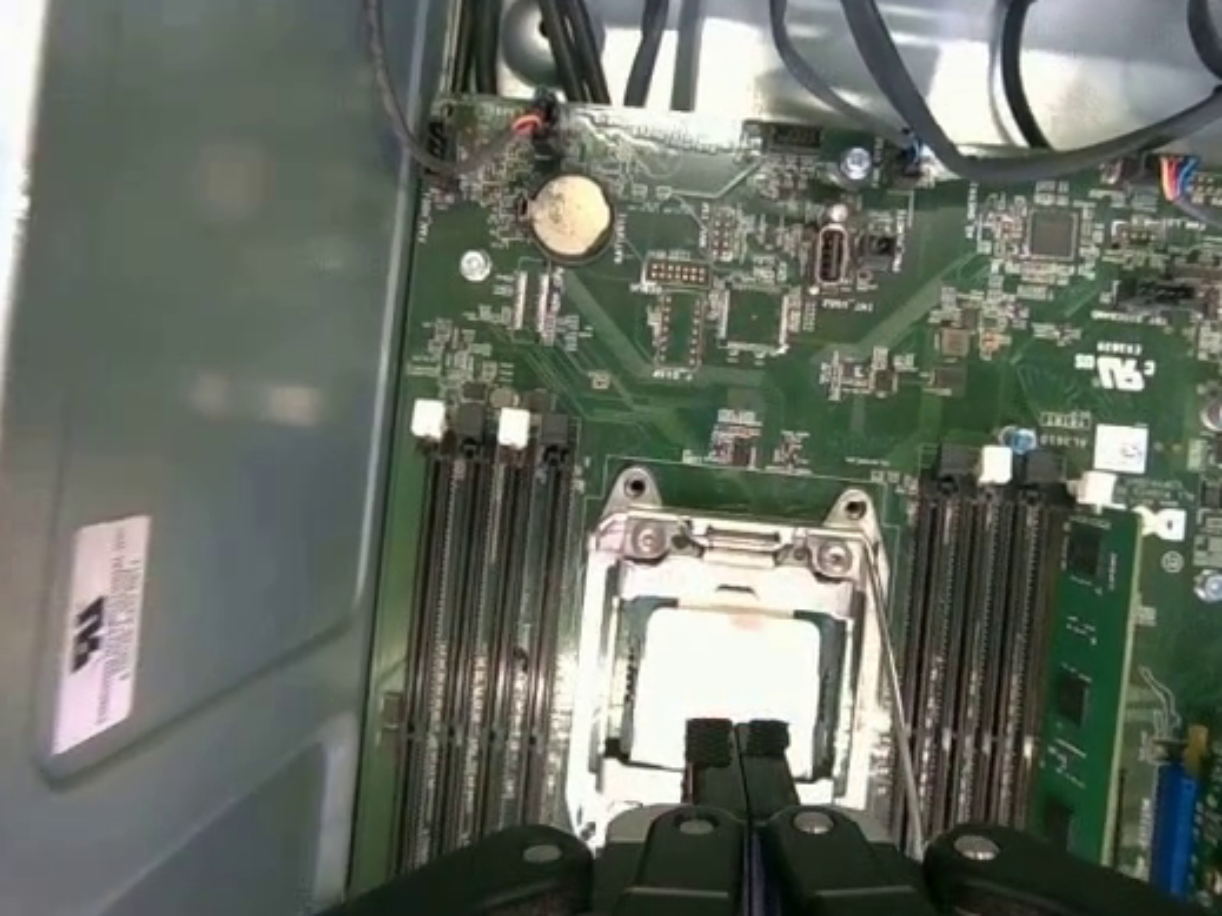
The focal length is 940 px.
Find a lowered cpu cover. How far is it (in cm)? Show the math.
Position in the image: (735, 552)
Edges: (580, 652), (879, 652)
Span in pixels = 879 - 580 = 299 px
Actual span ≈ 7.5 cm
Distance = focal length · actual span / span in pixels = 940 · 7.5 / 299 = 23.6 cm
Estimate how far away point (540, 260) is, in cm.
23.9
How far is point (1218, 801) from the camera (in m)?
0.21
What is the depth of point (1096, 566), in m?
0.21
